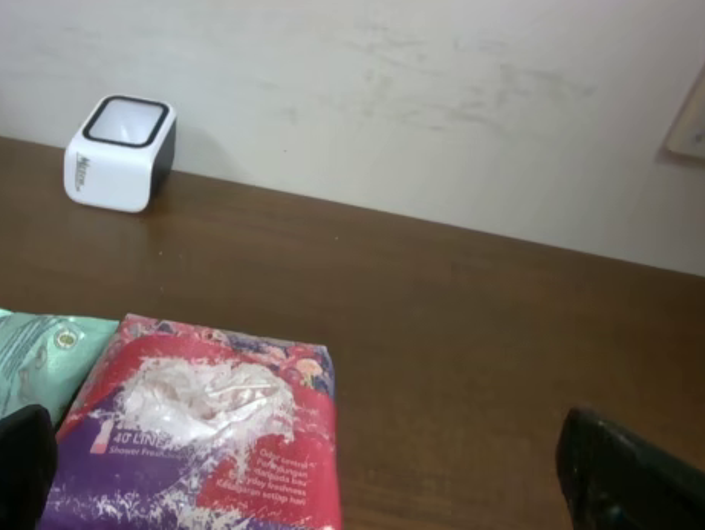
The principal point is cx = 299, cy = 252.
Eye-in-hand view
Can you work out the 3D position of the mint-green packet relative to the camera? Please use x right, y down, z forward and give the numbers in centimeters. [-14.8, 6.2, 26.7]
